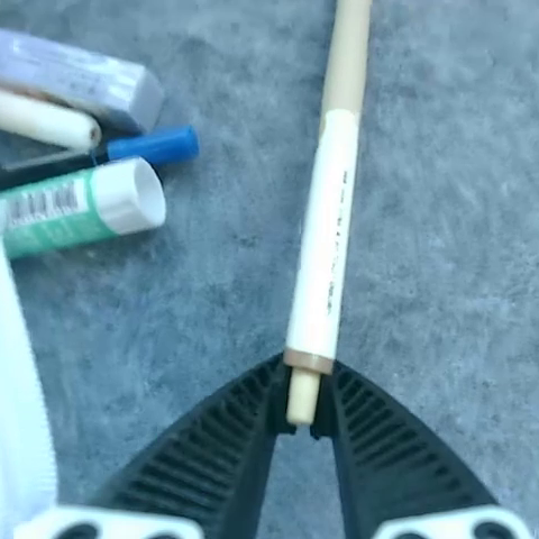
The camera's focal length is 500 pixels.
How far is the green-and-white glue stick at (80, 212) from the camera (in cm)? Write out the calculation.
Physical span: about 2.0 cm
Edges: (71, 173), (88, 242)
Apparent span = sqrt((88 - 71)^2 + (242 - 173)^2) = 71 px
Distance from the camera = focal length * physical span / apparent span = 500 * 2.0 / 71 = 14.1 cm
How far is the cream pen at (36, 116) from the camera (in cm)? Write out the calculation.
Physical span: about 1.2 cm
Edges: (30, 137), (41, 100)
Apparent span = sqrt((41 - 30)^2 + (137 - 100)^2) = 39 px
Distance from the camera = focal length * physical span / apparent span = 500 * 1.2 / 39 = 15.4 cm
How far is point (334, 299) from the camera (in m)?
0.121
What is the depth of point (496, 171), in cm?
15.0
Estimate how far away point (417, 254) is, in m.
0.149
